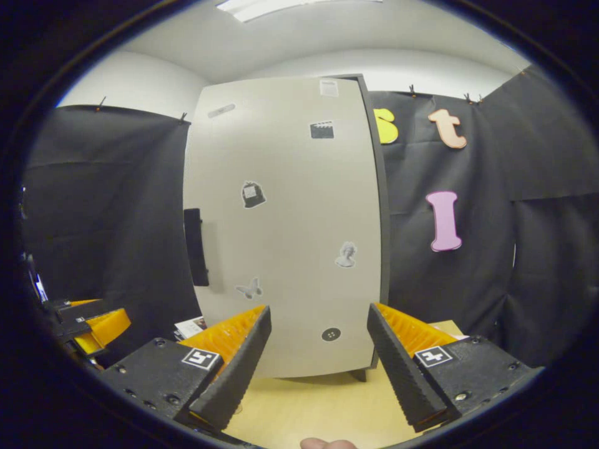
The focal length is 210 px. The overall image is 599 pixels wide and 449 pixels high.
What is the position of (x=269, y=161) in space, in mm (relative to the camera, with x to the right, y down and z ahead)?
(-45, -107, 282)

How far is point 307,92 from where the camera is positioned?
28.8 cm

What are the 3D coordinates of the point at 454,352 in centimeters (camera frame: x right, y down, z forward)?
(7.4, 7.1, 5.5)

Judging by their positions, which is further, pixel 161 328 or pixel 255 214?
pixel 161 328

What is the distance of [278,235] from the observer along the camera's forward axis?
286mm

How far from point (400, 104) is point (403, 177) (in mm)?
452

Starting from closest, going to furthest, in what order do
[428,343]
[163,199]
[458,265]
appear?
1. [428,343]
2. [458,265]
3. [163,199]

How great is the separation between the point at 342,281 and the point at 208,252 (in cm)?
21.3

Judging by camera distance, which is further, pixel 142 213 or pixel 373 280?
pixel 142 213

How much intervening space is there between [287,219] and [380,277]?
0.195m

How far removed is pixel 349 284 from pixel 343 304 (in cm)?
4.0

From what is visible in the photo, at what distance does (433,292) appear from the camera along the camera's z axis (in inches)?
27.08

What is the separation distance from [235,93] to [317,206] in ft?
0.905

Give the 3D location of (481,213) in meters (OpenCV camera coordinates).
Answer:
(0.777, -0.061, 0.592)

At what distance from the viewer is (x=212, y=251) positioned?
0.273 m

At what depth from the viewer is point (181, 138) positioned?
0.926m

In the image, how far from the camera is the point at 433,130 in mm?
668

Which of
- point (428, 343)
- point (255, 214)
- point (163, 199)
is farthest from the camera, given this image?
point (163, 199)

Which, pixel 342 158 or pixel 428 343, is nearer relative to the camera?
pixel 428 343

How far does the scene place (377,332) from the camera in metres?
0.120

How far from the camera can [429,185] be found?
69.8 cm

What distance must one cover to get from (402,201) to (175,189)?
44.94 inches

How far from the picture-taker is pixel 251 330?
115mm
